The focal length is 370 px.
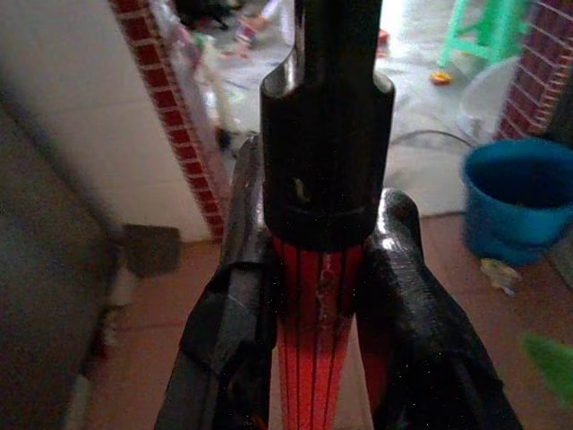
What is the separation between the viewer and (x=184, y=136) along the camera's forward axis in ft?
2.879

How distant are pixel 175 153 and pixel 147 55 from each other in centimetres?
23.7

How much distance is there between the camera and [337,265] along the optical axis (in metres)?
0.072

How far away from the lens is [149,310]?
3.192 feet

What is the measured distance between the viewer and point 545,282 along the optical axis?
89.8 centimetres

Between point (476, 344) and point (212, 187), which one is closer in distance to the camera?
point (476, 344)

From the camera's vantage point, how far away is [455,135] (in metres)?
1.324

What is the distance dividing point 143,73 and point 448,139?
3.388 ft

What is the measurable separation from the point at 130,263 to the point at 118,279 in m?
0.061

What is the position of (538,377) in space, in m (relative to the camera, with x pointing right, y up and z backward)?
(0.523, -0.346, -0.766)

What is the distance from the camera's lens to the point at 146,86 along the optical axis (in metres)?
0.801

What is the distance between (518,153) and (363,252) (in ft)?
3.383

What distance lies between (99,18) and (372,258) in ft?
2.761

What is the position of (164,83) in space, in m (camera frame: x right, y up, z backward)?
(-0.276, 0.284, -0.795)

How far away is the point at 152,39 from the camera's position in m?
0.733

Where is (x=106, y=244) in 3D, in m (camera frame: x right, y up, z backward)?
(-0.499, -0.083, -0.983)

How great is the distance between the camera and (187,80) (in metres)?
0.874

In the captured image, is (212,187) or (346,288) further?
(212,187)

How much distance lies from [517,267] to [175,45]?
0.998 metres

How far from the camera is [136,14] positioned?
2.297ft

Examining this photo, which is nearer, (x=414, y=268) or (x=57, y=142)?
(x=414, y=268)
